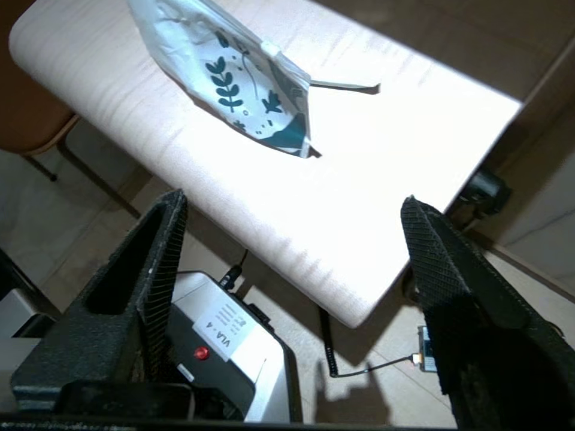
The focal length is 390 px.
Prompt: Please report the distance between the lens and point (244, 347). Report lengths in centimetres.
Response: 74.8

Prompt: Can you measure point (332, 337) to point (197, 224) in centimetres?
Response: 48.6

Prompt: Which is farther from the spot the photo was taken from, point (332, 337) or point (318, 145)?
Response: point (332, 337)

Prompt: Along the viewing direction, how far away is point (180, 114) in centimetres?
Response: 35.5

Prompt: Is it the case that point (13, 217) lies farther from the camera than point (281, 28)?
Response: Yep

